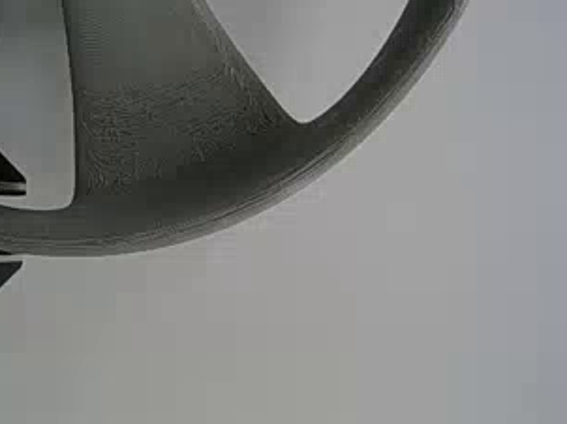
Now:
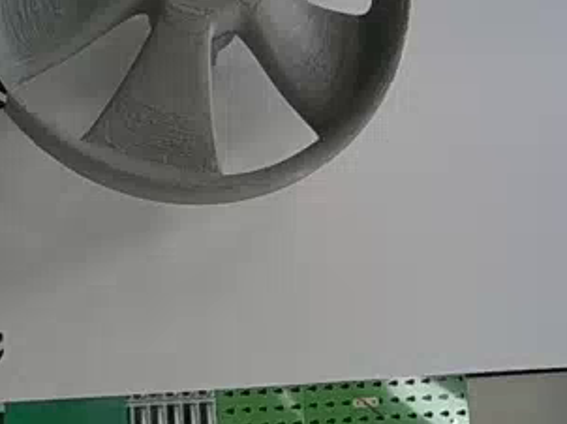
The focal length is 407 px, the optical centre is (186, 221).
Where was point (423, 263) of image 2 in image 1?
[408, 378]
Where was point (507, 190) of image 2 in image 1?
[564, 300]
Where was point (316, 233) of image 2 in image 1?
[263, 303]
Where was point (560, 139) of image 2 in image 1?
out of view
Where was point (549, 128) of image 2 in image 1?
out of view
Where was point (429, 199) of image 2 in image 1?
[442, 289]
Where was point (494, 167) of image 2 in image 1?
[554, 263]
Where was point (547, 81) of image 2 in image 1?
out of view
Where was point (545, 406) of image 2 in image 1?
out of view
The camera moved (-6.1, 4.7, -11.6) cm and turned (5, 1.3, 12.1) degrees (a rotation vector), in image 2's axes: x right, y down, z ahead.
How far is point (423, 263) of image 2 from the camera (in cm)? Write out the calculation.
In image 1: (408, 378)
Lens distortion: small
Without the rotation = (408, 378) rotated by (-5, -1.3, -12.1) degrees = (435, 367)
Parallax in y = 367 - 263 = 104 px
Pixels from centre = 367 - 221 = 146 px
Depth = (focal length · move down - pixels from centre · move ahead) / parallax = (407 · 4.7 - 146 · (-11.6)) / 104 = (1912.9 - (-1693.6)) / 104 = 3606.5 / 104 = 34.7 cm
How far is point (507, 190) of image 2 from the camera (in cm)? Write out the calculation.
In image 1: (564, 300)
Lens distortion: too large to triangulate
Estimated depth ≈ 35.0 cm
